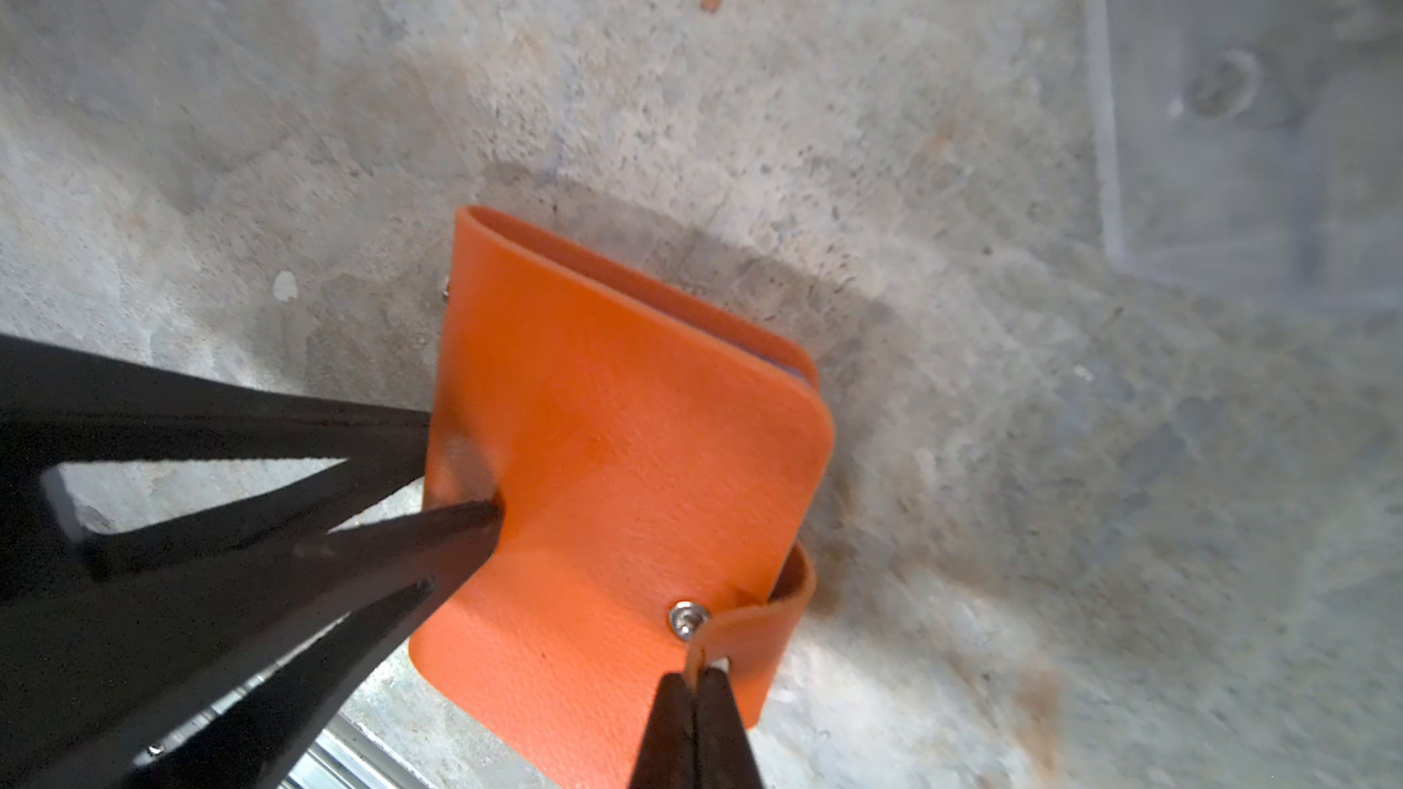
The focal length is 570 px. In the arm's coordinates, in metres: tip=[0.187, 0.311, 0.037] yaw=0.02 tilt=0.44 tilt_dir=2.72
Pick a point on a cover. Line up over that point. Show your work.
Cover: at (628, 465)
Going straight down, the gripper lands at: (696, 664)
Offset right in the image ≈ -0.012 m
Offset up in the image ≈ 0.035 m
Image right, in the arm's axes = (cos(yaw), sin(yaw)) = (cos(0.02), sin(0.02)) = (1.000, 0.020)
Image up, in the arm's axes = (-sin(yaw), cos(yaw)) = (-0.020, 1.000)
Move = offset right × image right + offset up × image up = -0.012 × (1.000, 0.020) + 0.035 × (-0.020, 1.000) = (-0.013, 0.035) m
Goal = tip + move = (0.187, 0.311) + (-0.013, 0.035) = (0.174, 0.346) m
Length of the move = √((-0.013)² + 0.035²) = 0.037 m
Lined up already (within 0.02 m)? 0.037 ≥ 0.02, so no
